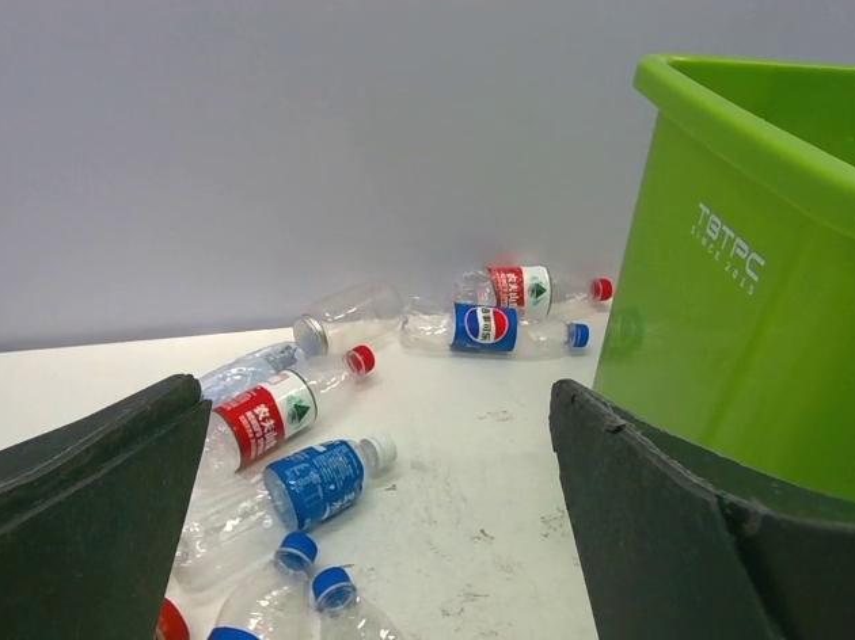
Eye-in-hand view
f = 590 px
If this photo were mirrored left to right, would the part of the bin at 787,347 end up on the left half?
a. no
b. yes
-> b.
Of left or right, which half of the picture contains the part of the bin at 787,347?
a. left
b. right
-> b.
